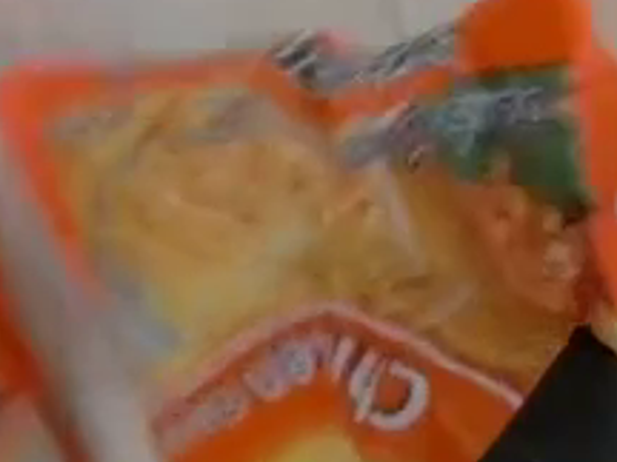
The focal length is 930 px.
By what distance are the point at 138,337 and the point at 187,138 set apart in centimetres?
4.1

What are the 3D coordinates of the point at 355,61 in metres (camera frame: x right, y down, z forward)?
(0.011, -0.039, 0.216)

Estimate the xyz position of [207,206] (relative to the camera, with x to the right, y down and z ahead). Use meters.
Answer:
(-0.019, -0.005, 0.197)

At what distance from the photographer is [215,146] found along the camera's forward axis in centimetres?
19.8

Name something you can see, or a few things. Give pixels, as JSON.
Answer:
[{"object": "orange packet", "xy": [318, 312]}]

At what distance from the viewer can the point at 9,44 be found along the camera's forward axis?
8.73 inches

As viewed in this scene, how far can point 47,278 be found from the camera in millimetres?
204

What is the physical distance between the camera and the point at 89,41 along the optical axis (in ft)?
0.731

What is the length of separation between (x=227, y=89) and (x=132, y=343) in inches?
2.17

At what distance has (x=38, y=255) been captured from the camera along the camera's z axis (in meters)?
0.205

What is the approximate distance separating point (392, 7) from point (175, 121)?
0.202 feet

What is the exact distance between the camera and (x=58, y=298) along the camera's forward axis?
0.204 m

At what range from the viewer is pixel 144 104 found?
0.205 m

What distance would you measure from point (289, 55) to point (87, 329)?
7.2 centimetres

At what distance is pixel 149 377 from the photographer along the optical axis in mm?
200
